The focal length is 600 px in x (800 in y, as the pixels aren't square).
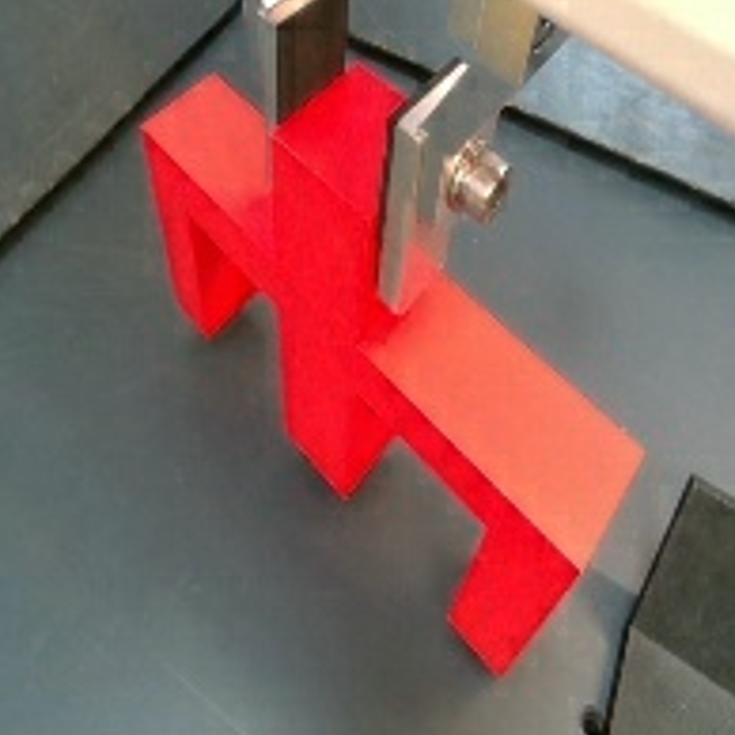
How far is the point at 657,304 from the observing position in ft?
0.88

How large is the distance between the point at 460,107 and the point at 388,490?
127 millimetres

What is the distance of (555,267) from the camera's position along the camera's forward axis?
0.28 meters

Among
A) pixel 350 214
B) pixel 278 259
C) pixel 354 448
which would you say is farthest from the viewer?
pixel 354 448

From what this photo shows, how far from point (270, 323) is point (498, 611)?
0.421 ft

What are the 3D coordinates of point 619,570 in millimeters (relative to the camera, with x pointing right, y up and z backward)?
(85, -52, -211)

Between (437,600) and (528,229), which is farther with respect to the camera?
(528,229)

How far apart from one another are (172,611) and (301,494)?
5.3 centimetres

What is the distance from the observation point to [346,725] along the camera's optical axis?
0.18 metres

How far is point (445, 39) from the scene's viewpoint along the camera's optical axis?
318 mm

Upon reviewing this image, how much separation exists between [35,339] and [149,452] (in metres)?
0.07

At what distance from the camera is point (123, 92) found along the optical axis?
0.29 metres

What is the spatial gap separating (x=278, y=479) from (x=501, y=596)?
0.09 metres

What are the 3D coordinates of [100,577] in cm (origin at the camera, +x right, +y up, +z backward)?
(-9.0, -5.3, -19.3)

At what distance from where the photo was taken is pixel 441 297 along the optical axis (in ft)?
0.53

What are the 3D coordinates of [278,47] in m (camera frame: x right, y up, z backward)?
(-0.019, 0.052, -0.124)

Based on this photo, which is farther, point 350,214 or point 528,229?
point 528,229

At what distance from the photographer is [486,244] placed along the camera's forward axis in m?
0.28

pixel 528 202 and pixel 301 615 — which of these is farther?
pixel 528 202

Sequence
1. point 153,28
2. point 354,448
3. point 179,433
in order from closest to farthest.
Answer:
point 354,448 → point 179,433 → point 153,28

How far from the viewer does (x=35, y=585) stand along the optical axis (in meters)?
0.19

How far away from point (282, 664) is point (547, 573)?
89mm

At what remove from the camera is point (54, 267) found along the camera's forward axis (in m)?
0.25
